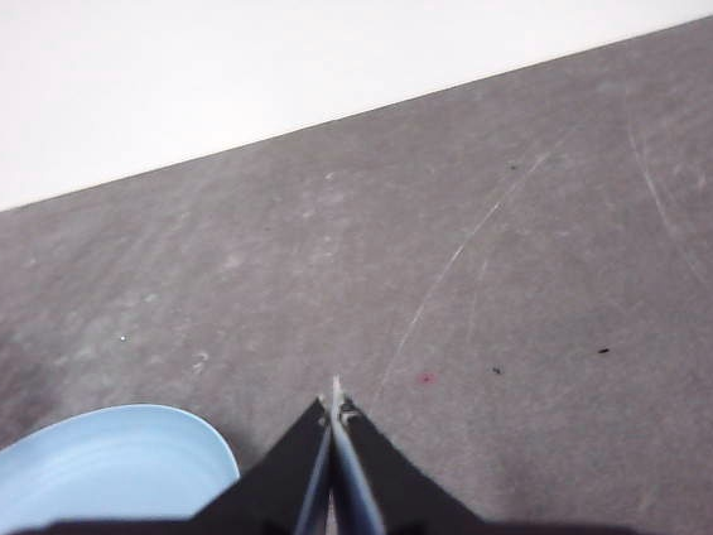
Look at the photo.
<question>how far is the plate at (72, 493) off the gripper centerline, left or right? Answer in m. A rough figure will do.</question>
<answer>Left by 0.14m.</answer>
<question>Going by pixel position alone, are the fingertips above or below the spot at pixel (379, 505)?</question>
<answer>Above.</answer>
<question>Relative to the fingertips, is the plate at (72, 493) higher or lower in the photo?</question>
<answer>Lower.</answer>
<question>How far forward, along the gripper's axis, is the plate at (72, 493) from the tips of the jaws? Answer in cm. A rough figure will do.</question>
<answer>14cm.</answer>
